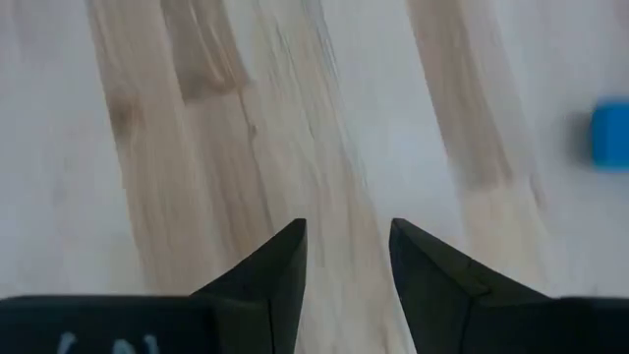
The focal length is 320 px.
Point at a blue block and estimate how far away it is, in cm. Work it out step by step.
Location: (611, 135)
Edges: (609, 98), (609, 169)
Size in the image = 169 - 98 = 71 px
Actual size ≈ 3.3 cm
Depth = focal length × actual size / size in the image = 320 × 3.3 / 71 = 14.9 cm
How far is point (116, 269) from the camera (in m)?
0.176
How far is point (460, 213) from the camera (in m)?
0.164
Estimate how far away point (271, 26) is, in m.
0.174
